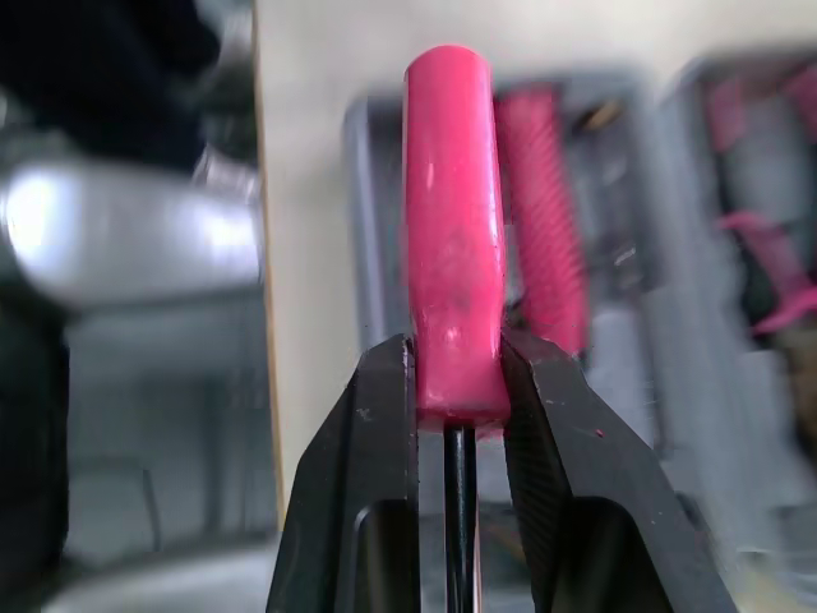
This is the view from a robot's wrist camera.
- For a two-finger grasp, how wide is the smooth pink tool handle?
- 19 millimetres.
- Looking at this photo, what's the depth of the smooth pink tool handle?
- 92 millimetres.
